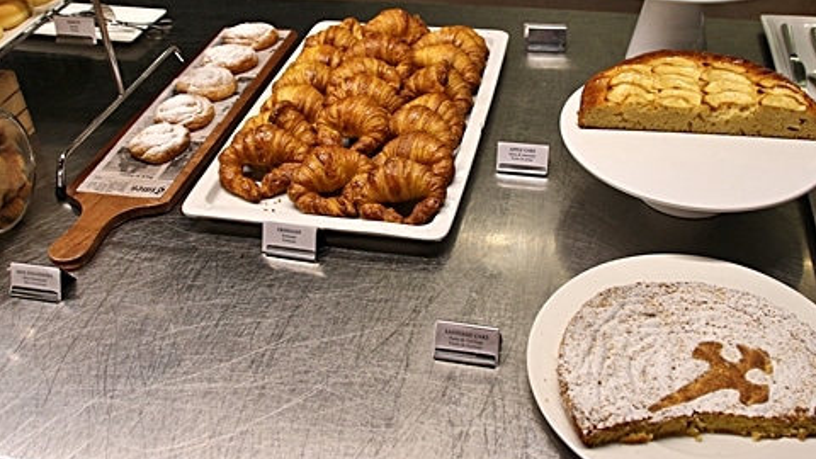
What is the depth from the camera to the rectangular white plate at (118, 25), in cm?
210.2
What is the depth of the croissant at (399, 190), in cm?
139.1
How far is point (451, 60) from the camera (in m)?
1.733
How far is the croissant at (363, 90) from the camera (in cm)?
162.4
